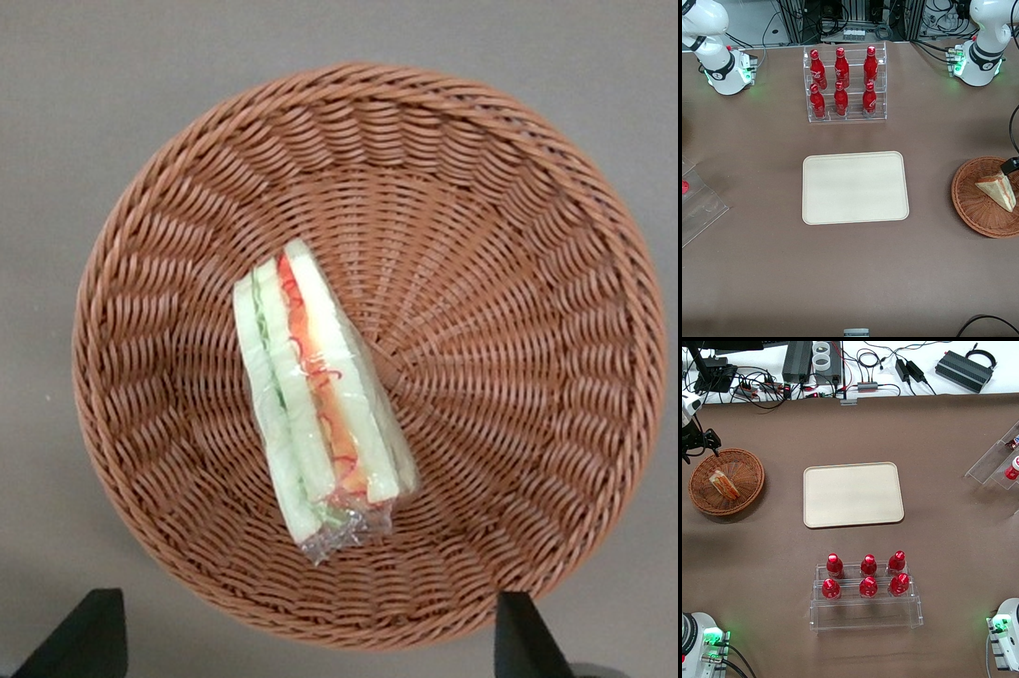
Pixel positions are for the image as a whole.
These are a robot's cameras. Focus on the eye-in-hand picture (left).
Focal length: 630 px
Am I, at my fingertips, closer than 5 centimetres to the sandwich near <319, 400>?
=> No.
